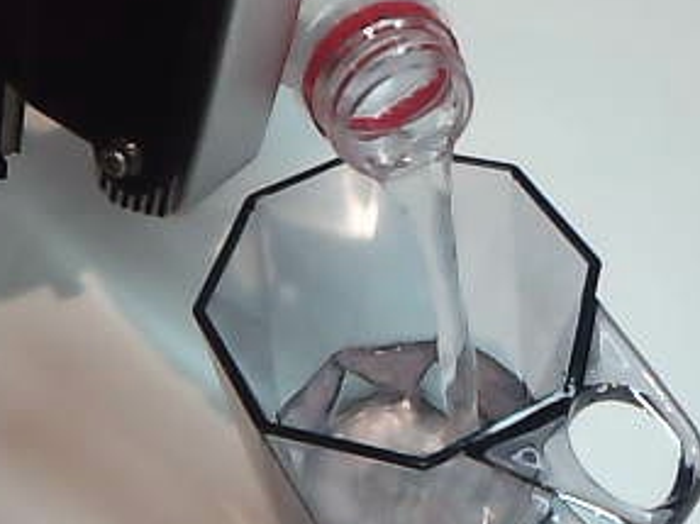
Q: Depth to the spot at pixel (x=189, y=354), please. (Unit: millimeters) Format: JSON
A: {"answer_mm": 334}
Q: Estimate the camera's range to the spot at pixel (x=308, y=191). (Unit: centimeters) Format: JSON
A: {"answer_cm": 24.0}
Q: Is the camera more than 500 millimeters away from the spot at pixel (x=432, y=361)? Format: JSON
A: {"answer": false}
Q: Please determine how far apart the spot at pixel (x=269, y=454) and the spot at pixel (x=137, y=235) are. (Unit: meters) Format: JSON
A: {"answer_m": 0.169}
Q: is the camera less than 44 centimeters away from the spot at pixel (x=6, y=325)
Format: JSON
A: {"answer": true}
